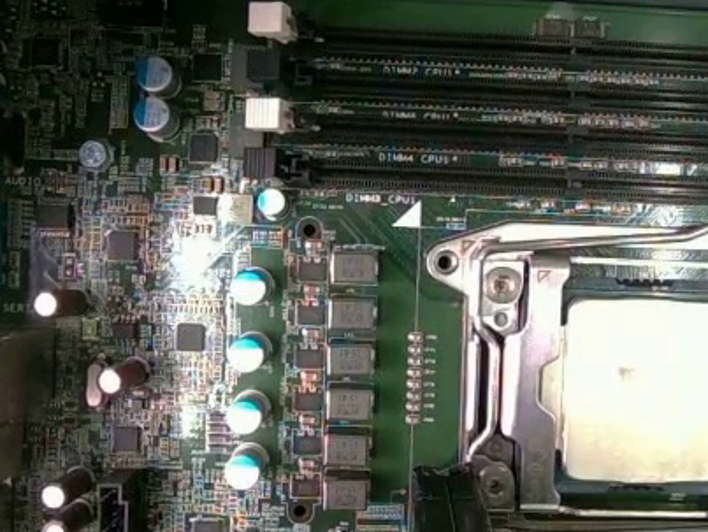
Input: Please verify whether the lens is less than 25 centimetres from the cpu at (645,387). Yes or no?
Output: Yes.
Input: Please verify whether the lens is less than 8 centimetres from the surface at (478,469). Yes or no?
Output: No.
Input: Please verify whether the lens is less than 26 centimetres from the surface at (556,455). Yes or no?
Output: Yes.
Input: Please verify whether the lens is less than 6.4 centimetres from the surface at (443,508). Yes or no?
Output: No.
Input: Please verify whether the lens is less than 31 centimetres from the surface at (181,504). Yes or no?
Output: Yes.
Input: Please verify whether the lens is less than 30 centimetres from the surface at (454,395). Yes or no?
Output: Yes.
